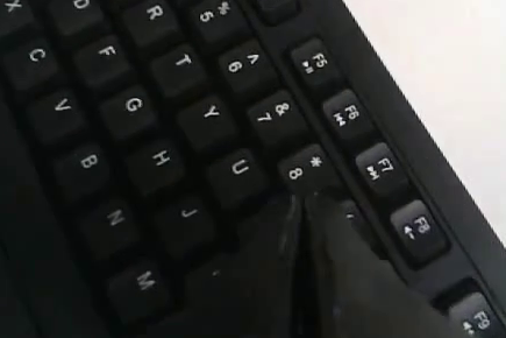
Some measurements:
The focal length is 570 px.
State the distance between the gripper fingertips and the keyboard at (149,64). 89 millimeters from the fingertips.
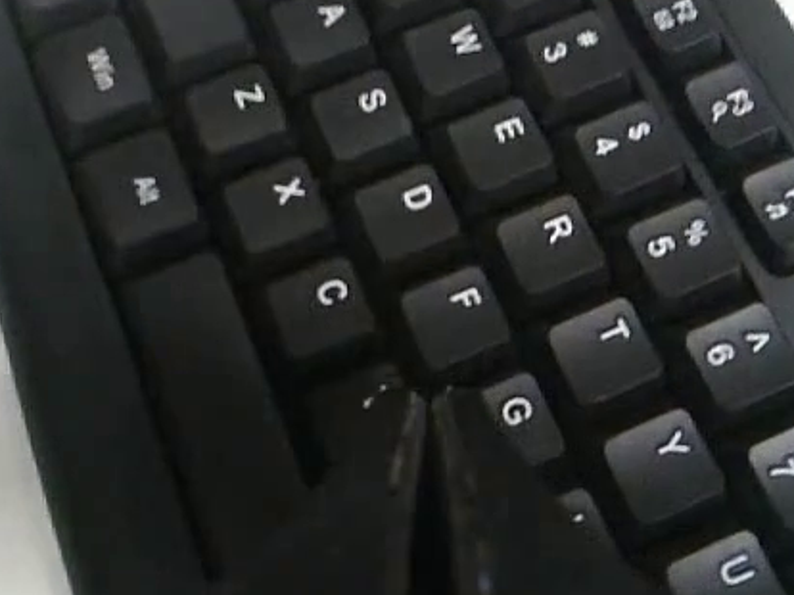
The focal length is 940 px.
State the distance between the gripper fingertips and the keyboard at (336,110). 71 millimeters from the fingertips.
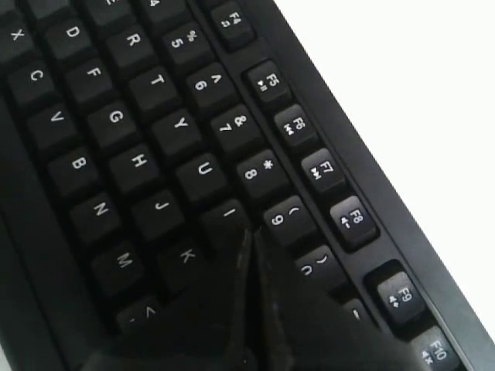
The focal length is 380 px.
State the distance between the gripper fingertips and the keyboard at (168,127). 60 millimeters from the fingertips.
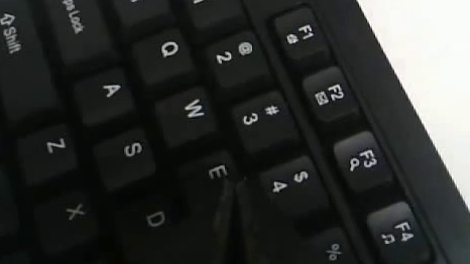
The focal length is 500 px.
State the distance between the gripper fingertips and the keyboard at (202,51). 53 millimeters from the fingertips.
